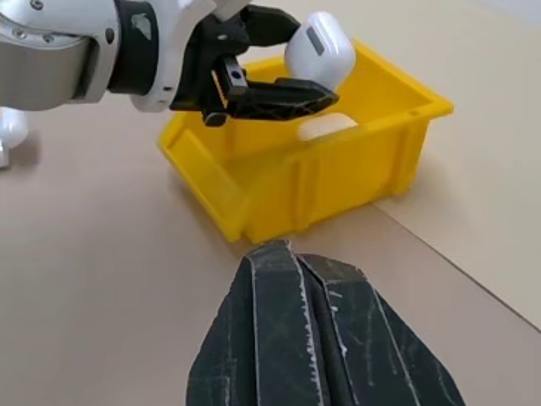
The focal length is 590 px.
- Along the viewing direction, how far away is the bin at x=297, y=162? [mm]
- 342 mm
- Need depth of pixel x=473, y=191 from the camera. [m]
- 0.447 m
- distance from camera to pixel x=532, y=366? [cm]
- 32.6 cm
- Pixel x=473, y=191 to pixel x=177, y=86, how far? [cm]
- 24.8 cm
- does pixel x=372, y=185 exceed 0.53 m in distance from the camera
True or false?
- false
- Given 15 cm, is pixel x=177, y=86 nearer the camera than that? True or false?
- false
